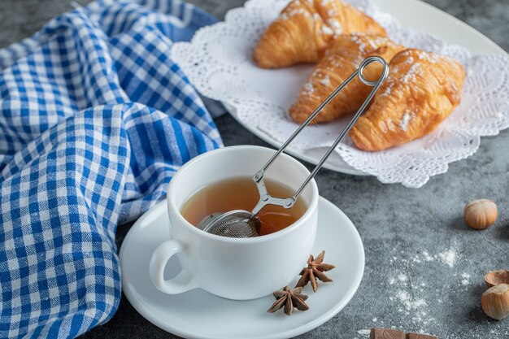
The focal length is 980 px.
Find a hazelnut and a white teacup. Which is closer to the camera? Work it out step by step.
Hazelnut: pixel (480, 214), depth: about 65.4 cm
White teacup: pixel (229, 253), depth: about 54.2 cm
Depths: 54.2 < 65.4
Closer: white teacup
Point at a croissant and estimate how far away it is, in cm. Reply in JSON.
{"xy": [410, 100], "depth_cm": 72.5}
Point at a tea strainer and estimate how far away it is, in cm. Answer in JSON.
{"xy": [251, 219], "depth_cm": 58.6}
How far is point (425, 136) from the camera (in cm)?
73.4
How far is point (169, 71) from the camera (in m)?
0.78
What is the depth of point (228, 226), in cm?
57.7
